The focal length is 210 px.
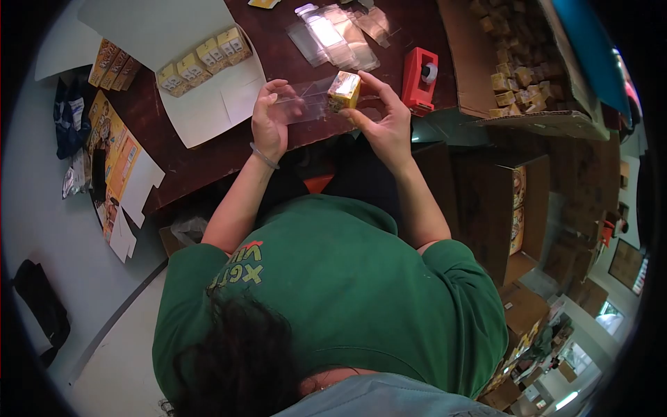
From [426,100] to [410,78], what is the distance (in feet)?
0.195

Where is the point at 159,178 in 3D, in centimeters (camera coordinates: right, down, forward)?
(-42.1, -6.4, 40.5)

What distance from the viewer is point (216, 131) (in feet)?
1.260

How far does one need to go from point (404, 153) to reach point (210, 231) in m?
0.353

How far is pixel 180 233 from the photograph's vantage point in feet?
2.070

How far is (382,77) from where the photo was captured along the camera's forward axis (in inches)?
16.06

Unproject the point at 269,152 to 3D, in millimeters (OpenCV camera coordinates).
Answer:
(-93, -82, 323)

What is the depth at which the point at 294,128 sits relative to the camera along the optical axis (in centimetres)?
41.8

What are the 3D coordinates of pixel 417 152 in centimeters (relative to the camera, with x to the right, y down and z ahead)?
(28.9, -16.8, 63.8)

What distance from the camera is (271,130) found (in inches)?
11.91

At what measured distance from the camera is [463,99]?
1.359ft

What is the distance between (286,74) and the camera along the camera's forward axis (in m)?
0.395

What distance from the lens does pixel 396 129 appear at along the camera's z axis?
267mm

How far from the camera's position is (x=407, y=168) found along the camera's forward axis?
29.8cm
